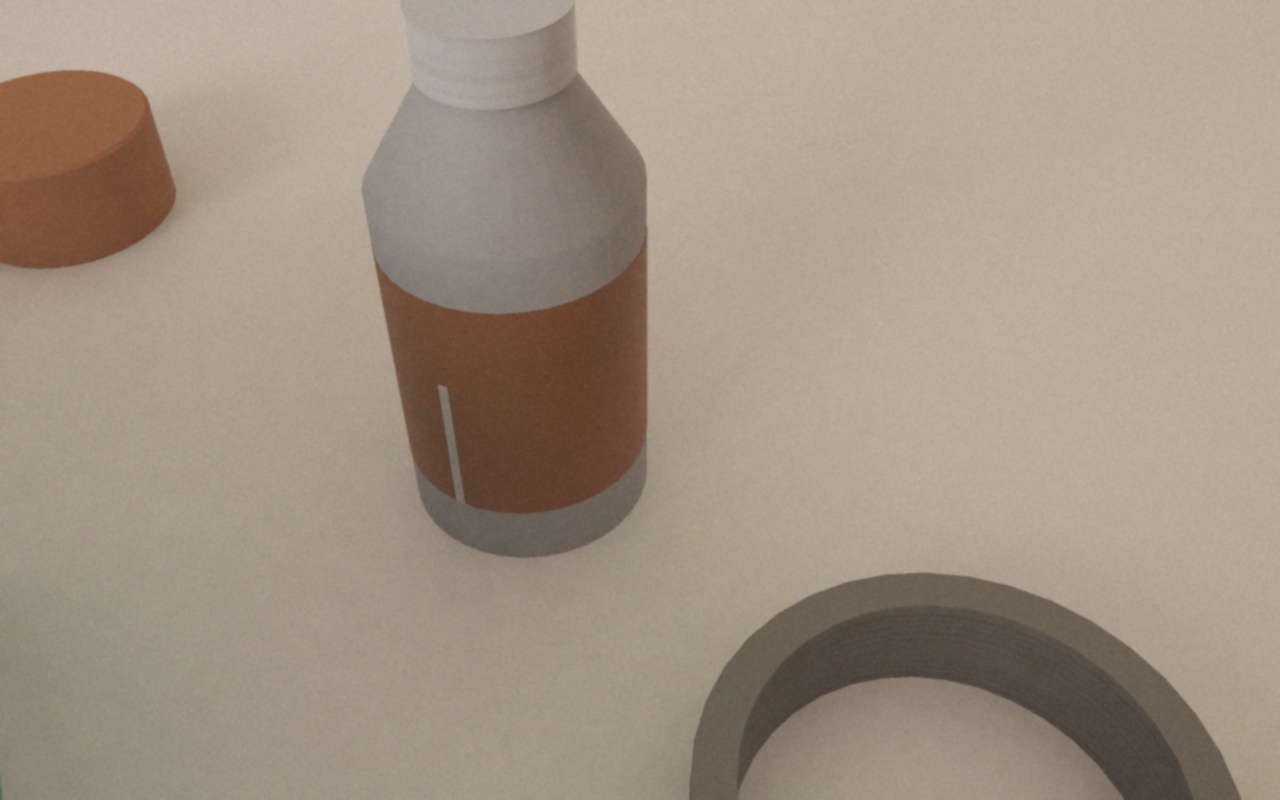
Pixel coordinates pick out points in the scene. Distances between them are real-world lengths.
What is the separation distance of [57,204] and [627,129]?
173mm

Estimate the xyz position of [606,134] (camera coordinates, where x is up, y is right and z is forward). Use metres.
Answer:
(0.049, -0.006, 0.226)

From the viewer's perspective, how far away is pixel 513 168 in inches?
8.42

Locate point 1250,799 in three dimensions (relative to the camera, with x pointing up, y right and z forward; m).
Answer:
(-0.075, 0.115, 0.231)

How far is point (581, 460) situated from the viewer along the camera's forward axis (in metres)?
0.257

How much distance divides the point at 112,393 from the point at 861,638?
19.8 centimetres

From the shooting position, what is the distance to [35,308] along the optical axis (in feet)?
1.108

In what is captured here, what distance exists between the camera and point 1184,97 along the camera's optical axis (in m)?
0.416

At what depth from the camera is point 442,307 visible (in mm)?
227

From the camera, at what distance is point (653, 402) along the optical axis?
12.19 inches

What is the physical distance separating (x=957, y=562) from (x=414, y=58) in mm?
157

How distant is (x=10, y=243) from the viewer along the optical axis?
34.4 cm

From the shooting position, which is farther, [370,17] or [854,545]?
[370,17]

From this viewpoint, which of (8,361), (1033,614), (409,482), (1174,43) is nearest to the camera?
(1033,614)

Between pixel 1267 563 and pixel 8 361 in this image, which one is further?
pixel 8 361

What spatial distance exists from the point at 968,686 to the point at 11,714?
0.630 ft

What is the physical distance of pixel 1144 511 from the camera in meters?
0.283

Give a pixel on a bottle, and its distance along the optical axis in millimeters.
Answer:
(513, 279), 220 millimeters
